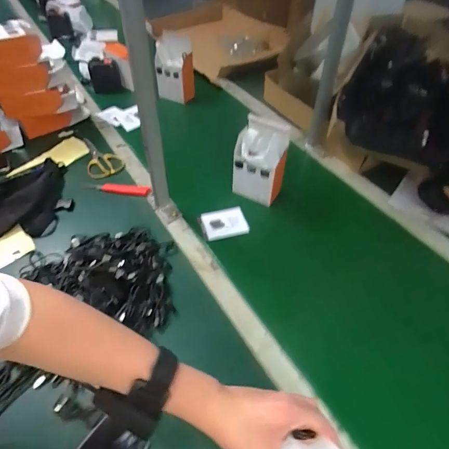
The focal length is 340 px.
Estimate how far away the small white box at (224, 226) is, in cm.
74.6
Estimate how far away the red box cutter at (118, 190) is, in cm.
78.1
